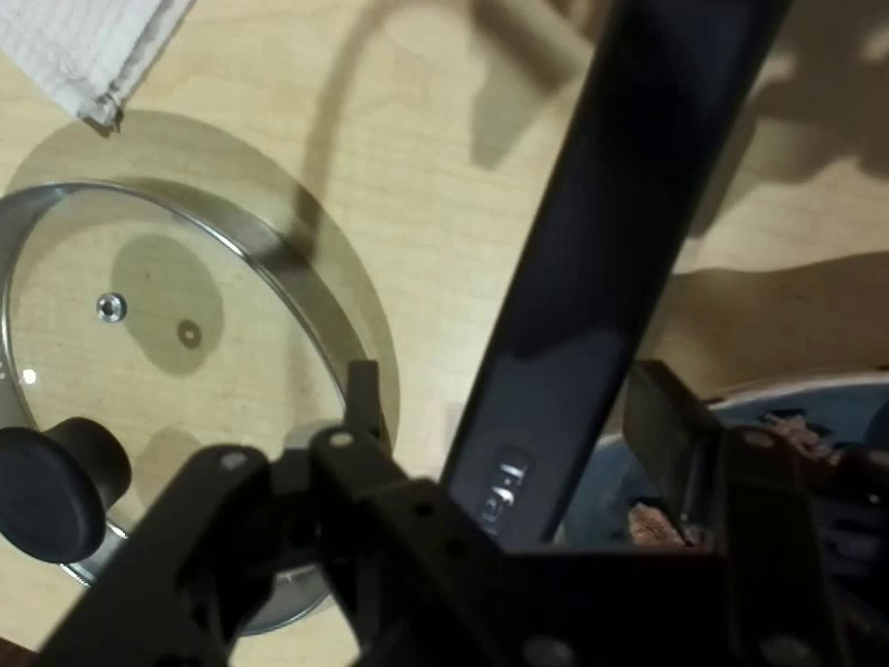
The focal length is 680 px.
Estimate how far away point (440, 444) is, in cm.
26.0
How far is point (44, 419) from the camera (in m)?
0.333
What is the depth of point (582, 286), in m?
0.149
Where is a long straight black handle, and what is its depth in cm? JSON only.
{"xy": [682, 49], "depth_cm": 12.8}
